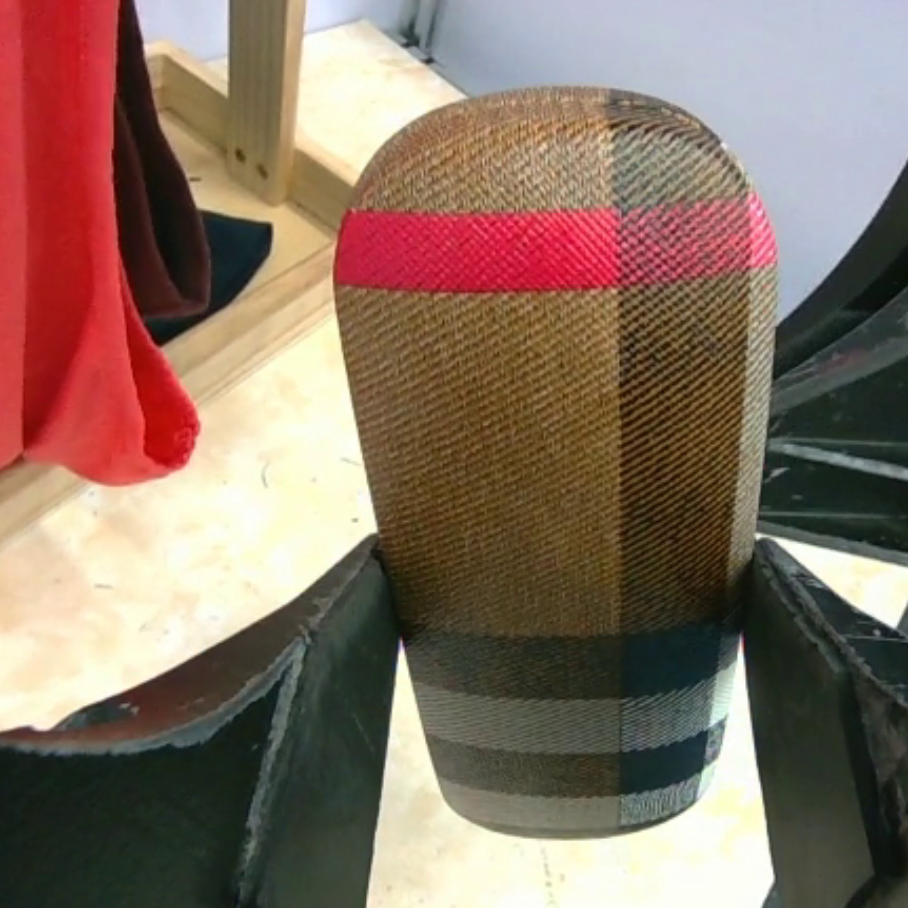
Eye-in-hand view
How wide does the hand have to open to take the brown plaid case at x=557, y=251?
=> 5.7 centimetres.
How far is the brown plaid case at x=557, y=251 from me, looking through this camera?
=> 10.0 centimetres.
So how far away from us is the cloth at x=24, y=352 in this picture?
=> 28.1 centimetres.
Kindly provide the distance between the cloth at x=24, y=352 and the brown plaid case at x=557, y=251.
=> 26.1 centimetres.
